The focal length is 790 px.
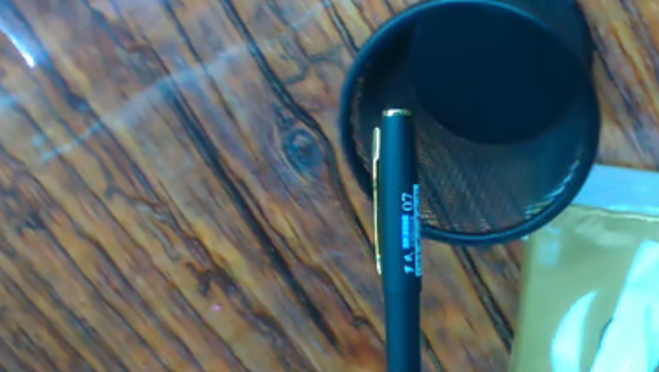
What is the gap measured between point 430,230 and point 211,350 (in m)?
0.226

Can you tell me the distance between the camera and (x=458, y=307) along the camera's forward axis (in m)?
0.411

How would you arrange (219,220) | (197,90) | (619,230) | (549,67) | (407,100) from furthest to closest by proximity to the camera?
(219,220) → (197,90) → (407,100) → (549,67) → (619,230)

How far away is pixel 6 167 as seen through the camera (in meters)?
0.458

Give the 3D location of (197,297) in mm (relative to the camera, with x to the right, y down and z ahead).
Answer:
(-74, 63, 457)

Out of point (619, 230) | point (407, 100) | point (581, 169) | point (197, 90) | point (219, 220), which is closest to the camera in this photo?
point (581, 169)

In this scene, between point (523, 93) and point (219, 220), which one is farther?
point (219, 220)

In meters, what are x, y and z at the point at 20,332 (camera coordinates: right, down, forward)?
(-0.187, 0.089, 0.509)

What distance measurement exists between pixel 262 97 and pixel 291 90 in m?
0.016

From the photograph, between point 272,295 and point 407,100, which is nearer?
point 407,100

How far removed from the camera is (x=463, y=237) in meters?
0.282

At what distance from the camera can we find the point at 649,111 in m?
0.341

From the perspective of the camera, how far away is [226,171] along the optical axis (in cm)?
41.8

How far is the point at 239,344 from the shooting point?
0.463m

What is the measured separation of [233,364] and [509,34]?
252 mm

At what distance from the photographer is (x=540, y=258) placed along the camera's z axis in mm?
324

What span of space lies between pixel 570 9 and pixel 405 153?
7.79 inches

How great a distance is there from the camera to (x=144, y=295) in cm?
46.8

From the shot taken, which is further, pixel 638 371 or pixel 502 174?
pixel 502 174

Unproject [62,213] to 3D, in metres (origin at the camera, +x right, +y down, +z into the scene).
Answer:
(-0.147, 0.015, 0.460)

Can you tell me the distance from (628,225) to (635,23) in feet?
0.291

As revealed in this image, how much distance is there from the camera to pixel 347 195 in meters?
0.403

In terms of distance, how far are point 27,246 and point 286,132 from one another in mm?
180
